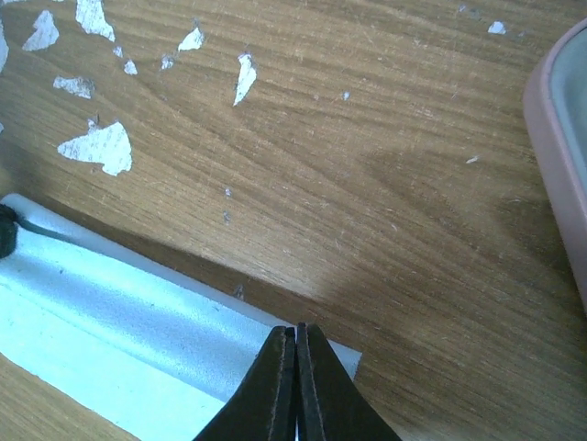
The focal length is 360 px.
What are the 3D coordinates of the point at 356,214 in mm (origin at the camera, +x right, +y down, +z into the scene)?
(18, -2, 104)

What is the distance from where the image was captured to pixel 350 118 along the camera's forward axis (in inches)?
4.08

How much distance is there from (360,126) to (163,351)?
0.10 meters

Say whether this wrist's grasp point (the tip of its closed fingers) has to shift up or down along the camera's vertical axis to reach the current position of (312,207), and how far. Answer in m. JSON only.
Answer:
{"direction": "up", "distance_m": 0.037}

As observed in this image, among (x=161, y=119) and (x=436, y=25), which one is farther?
(x=161, y=119)

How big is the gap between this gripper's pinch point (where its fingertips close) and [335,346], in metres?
0.02

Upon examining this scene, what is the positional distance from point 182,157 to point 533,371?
11.9 cm

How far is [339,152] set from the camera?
10.5 cm

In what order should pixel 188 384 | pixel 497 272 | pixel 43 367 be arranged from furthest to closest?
pixel 43 367, pixel 188 384, pixel 497 272

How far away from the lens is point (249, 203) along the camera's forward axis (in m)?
0.11

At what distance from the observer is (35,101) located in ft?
0.45

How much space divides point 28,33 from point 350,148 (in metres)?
0.13

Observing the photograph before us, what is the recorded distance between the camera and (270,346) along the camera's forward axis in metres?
0.08

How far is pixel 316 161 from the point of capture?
0.350 ft

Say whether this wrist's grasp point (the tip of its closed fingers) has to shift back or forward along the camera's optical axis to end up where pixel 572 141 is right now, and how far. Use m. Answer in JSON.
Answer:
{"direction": "back", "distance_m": 0.017}

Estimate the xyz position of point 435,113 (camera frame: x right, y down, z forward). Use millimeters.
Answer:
(38, -29, 97)

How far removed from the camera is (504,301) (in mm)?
93

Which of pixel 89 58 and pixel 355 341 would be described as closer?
pixel 355 341

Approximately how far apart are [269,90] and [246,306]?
0.07m

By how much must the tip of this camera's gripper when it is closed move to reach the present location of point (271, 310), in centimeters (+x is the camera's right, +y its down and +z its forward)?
(-0.8, -0.5, 1.6)

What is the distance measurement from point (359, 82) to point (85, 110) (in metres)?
0.10

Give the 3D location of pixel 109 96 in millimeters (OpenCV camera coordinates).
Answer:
(-66, -45, 128)

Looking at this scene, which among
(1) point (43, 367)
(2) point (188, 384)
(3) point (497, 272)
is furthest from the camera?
(1) point (43, 367)

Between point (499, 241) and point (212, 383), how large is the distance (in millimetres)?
94

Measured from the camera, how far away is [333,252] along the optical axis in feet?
0.35

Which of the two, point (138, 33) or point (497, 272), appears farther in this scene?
point (138, 33)

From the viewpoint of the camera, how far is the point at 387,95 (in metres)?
0.10
